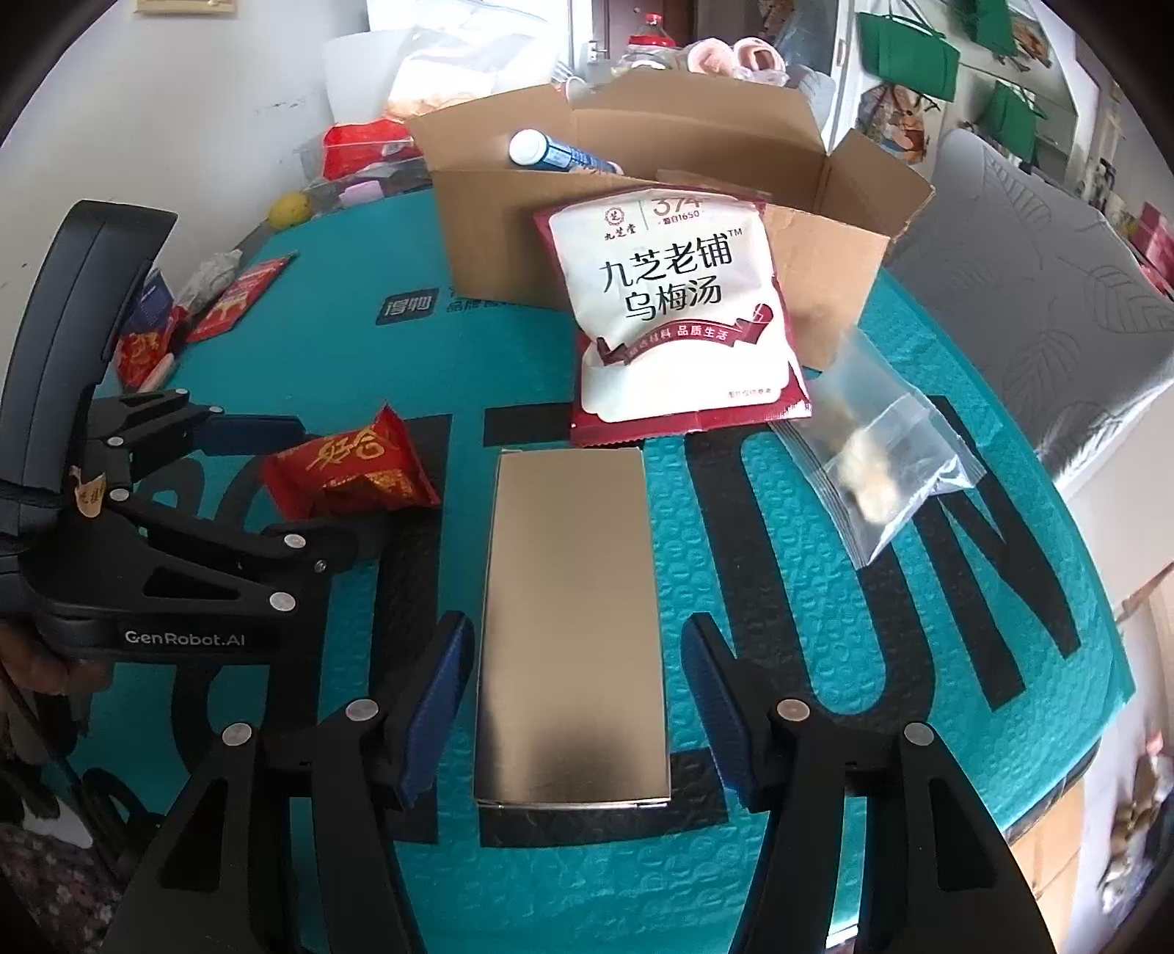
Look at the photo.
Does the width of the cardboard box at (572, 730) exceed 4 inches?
Nope.
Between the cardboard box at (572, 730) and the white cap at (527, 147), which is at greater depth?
The white cap.
